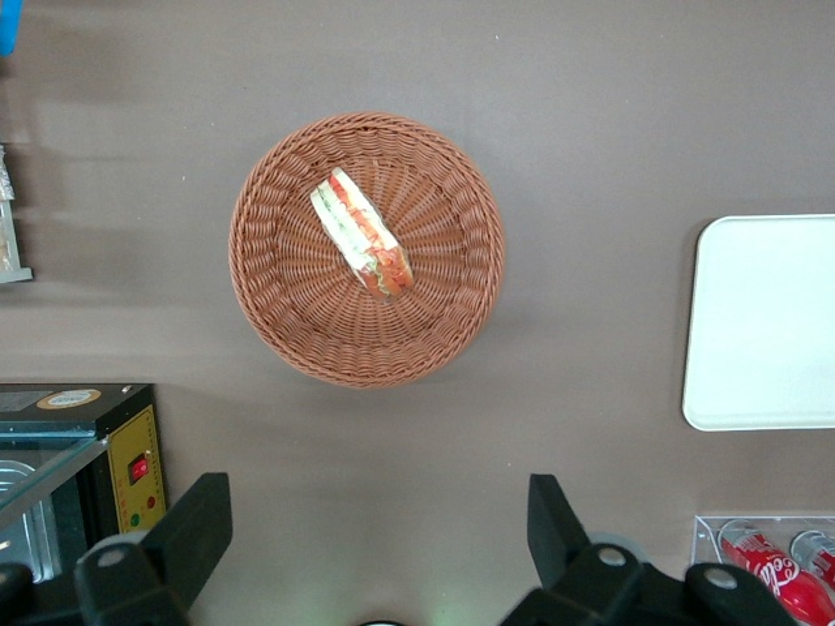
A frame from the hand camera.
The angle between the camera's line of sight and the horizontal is 79 degrees.
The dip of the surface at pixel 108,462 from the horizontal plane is 83 degrees.
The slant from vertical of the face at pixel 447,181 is 37 degrees.
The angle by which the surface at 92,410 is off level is 89 degrees.
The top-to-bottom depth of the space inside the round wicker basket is 4.4 cm.
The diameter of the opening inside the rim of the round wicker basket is 27.4 cm.
